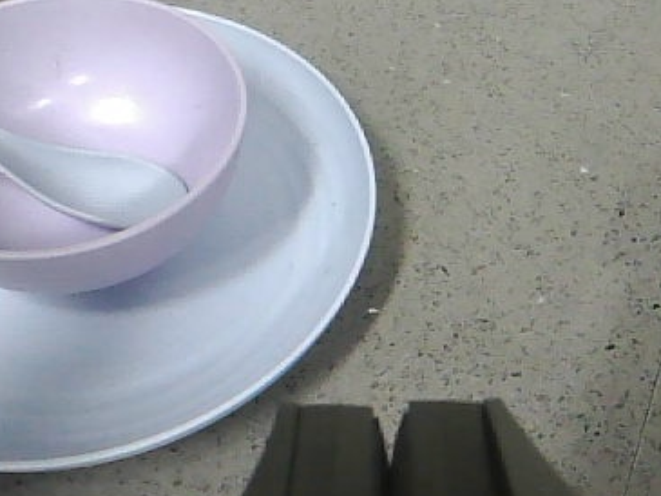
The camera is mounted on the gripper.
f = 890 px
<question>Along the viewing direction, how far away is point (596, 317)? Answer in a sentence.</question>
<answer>I'd say 13.7 inches.</answer>
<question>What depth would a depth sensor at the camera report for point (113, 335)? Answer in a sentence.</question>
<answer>The depth is 13.1 inches.</answer>
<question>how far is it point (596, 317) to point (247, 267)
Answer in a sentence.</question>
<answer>It comes to 5.4 inches.</answer>
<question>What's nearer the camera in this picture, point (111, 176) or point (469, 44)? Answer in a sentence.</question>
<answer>Point (111, 176) is nearer.</answer>
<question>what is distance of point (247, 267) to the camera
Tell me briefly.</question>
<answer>Maybe 13.9 inches.</answer>
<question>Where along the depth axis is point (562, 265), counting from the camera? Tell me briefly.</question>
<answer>Estimated at 14.3 inches.</answer>
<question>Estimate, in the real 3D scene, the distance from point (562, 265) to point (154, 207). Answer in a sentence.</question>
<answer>It comes to 6.5 inches.</answer>
